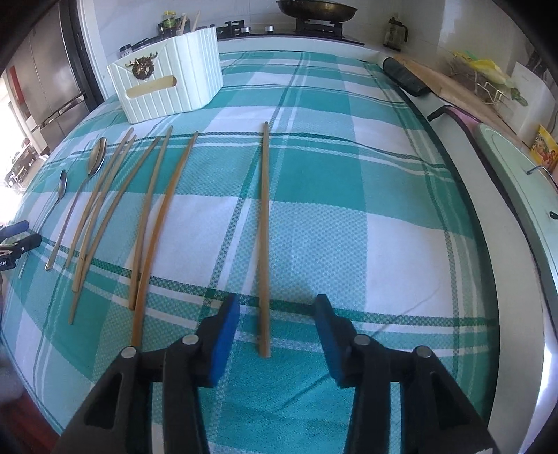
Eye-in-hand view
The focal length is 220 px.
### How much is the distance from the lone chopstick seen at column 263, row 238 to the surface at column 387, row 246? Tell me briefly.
They're about 9.2 cm apart.

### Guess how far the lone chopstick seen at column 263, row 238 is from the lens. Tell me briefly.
It's roughly 15.1 cm from the lens.

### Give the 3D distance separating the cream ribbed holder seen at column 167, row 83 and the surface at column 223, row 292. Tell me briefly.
Around 29.3 cm.

